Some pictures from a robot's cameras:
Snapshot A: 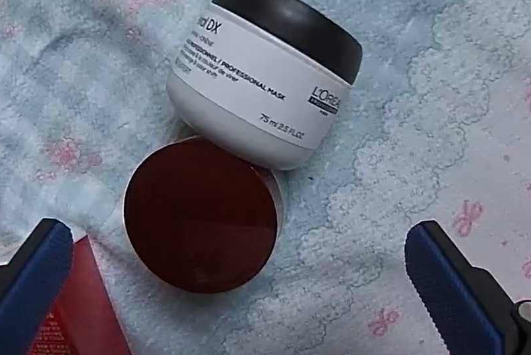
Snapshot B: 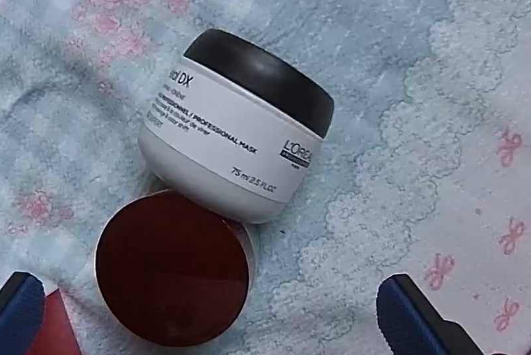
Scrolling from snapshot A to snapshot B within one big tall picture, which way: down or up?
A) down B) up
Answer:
B
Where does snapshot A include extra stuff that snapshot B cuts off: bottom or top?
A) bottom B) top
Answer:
A
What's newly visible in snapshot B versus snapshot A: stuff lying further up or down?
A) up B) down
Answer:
A
